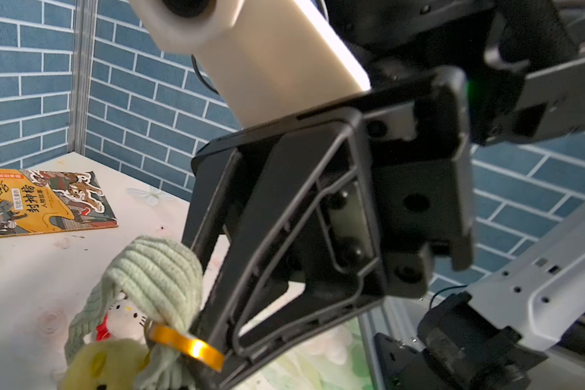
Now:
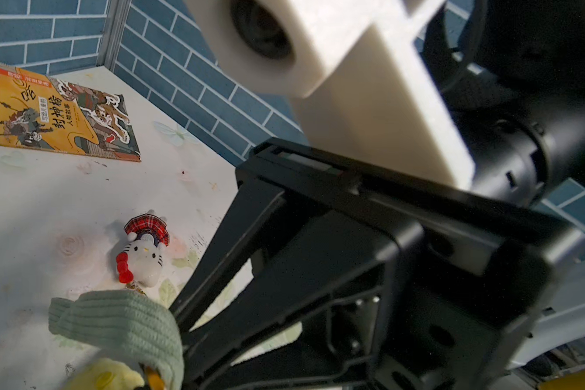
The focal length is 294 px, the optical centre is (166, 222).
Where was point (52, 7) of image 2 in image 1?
[17, 112]
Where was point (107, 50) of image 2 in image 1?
[75, 137]
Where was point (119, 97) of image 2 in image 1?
[90, 174]
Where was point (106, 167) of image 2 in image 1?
[83, 238]
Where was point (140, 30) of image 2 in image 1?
[101, 115]
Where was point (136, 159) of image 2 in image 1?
[113, 225]
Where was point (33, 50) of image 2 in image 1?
[4, 151]
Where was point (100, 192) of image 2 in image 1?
[79, 263]
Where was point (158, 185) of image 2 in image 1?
hidden
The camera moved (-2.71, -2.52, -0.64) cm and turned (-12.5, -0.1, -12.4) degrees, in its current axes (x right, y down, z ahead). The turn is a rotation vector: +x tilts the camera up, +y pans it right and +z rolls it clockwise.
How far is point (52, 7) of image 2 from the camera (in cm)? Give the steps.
Same point in image 1: (17, 112)
Lens distortion: small, but non-square pixels can throw off triangulation
Depth by eye ≈ 54.2 cm
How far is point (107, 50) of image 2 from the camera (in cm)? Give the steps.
Same point in image 1: (75, 137)
Lens distortion: small, but non-square pixels can throw off triangulation
Depth by eye ≈ 71.7 cm
